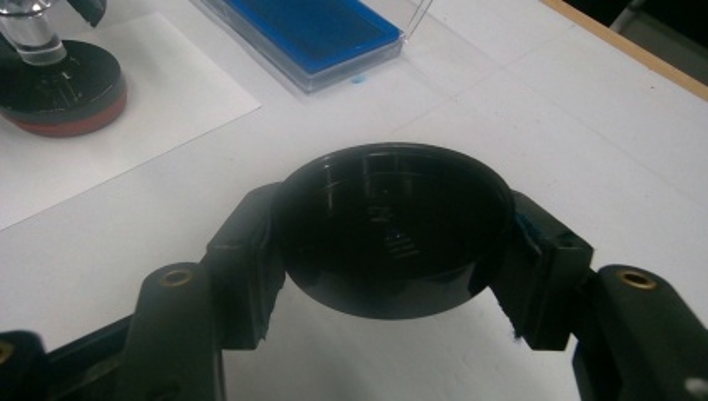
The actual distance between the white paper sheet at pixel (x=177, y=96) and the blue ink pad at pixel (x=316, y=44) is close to 3.4 inches.
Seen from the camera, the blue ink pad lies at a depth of 8.7 inches.
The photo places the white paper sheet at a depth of 7.6 inches.
